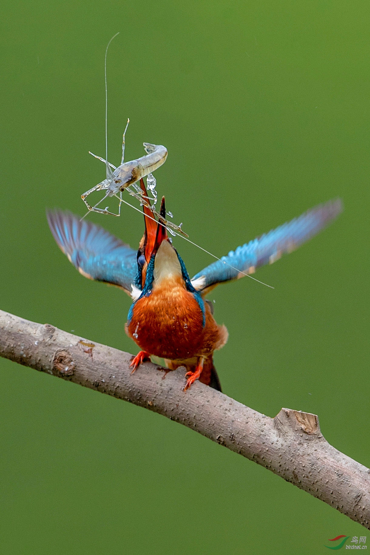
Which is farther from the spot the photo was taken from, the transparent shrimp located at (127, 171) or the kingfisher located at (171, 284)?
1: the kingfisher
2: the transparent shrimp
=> 1: the kingfisher
